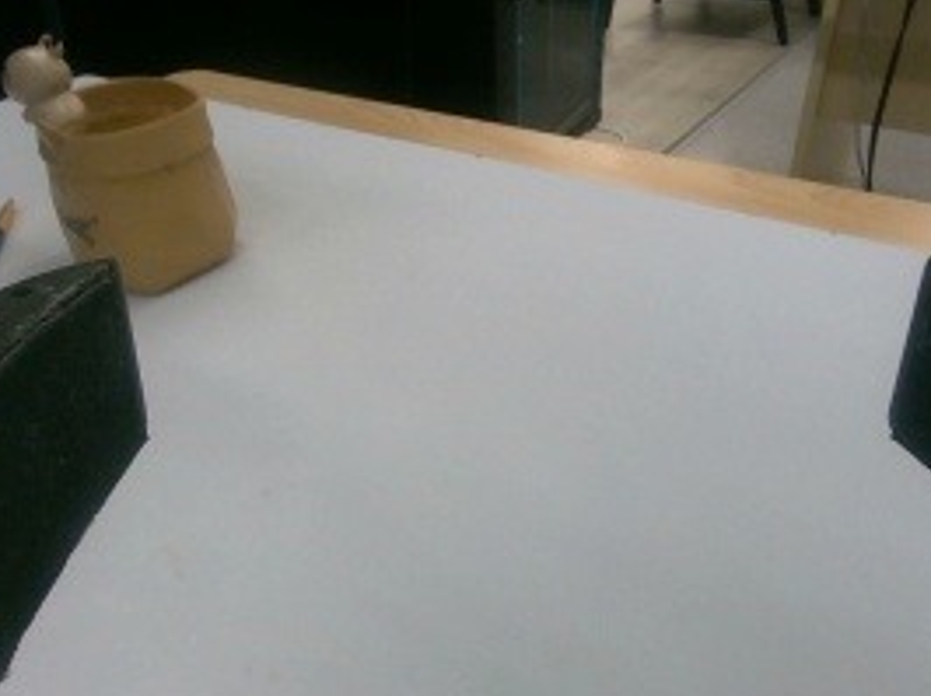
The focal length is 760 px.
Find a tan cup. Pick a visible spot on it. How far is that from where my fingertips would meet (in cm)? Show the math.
Where the fingertips would meet: pixel (521, 348), depth ~ 11.2 cm
Tan cup: pixel (138, 190), depth ~ 31.8 cm
Ahead = object depth - fingertip depth = 31.8 - 11.2 = 20.6 cm
Right of the fingertips ~ -14.4 cm
Down from the fingertips ~ -5.4 cm
Straight-line distance = sqrt(ahead**2 + right**2 + down**2) = sqrt(20.6**2 + (-14.4)**2 + (-5.4)**2) = 25.7 cm
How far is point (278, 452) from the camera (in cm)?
25.7
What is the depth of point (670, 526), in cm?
22.3
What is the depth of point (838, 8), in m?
1.366
